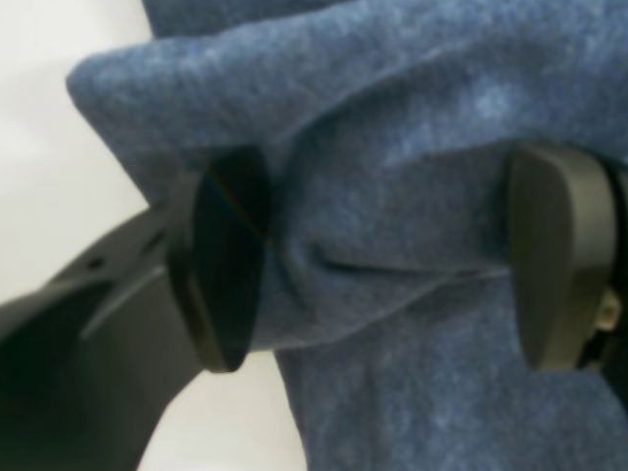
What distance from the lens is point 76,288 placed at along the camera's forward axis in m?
0.076

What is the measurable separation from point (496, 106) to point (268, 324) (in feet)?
0.211

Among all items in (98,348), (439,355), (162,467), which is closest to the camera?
(98,348)

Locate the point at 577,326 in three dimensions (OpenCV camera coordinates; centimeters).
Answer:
(4.0, 1.4, 7.6)

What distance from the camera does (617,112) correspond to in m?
0.089

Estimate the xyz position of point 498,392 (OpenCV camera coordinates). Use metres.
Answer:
(0.040, 0.034, 0.110)

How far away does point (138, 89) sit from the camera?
0.104 m

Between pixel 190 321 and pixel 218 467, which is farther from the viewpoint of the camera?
pixel 218 467

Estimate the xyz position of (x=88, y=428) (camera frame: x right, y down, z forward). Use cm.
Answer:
(-2.9, 2.5, 7.6)

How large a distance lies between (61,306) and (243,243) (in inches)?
1.35

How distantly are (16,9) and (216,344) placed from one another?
0.317 feet

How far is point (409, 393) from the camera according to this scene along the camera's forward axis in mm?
113

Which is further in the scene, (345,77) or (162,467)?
(162,467)

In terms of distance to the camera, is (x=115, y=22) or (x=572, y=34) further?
(x=115, y=22)

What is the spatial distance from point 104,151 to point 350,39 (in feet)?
0.242

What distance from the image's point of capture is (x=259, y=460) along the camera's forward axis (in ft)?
0.486

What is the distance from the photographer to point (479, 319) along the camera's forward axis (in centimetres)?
10.9

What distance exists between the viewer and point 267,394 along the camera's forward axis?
143mm

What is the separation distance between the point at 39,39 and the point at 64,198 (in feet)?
0.125

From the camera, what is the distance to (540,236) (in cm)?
8.1

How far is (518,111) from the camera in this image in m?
0.092

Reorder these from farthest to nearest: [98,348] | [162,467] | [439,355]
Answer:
[162,467] > [439,355] > [98,348]
